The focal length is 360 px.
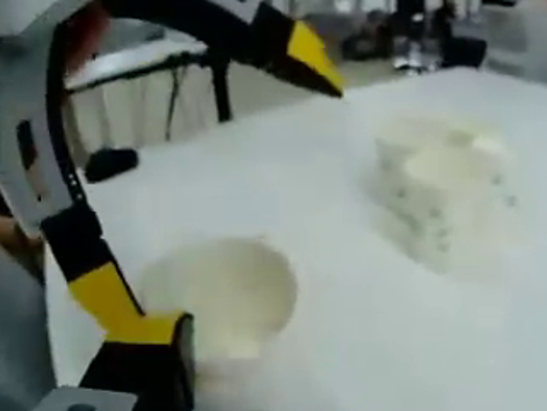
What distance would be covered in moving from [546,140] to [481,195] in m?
0.37

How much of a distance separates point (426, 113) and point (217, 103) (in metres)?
0.48

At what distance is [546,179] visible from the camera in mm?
363

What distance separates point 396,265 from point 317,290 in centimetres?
7.1

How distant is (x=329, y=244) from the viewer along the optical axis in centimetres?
33.1

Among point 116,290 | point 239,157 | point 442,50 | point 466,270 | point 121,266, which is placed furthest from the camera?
point 442,50

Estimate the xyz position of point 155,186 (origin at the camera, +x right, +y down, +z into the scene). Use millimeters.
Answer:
(-165, -21, 485)

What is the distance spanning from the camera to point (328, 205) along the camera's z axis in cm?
39.2

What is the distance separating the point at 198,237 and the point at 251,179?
128 mm

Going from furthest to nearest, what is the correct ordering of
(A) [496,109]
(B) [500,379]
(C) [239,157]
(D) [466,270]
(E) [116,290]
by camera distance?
(A) [496,109], (C) [239,157], (D) [466,270], (B) [500,379], (E) [116,290]

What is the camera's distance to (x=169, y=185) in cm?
48.2

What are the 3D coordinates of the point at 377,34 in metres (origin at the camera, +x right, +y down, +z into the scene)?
(1.521, -2.667, 5.022)

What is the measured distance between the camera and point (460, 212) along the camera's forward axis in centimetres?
24.7

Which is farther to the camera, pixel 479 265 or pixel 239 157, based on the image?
pixel 239 157

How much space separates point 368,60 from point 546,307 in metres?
5.63

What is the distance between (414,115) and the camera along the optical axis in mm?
623

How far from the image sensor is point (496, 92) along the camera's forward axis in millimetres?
732

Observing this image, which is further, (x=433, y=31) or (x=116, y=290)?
(x=433, y=31)

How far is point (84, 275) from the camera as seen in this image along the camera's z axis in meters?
0.12

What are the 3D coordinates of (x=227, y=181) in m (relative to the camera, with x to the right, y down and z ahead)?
(-0.061, -0.030, 0.472)

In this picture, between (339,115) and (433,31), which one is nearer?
(339,115)

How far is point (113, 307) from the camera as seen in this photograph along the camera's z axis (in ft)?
0.40

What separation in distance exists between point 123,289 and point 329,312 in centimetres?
17.4
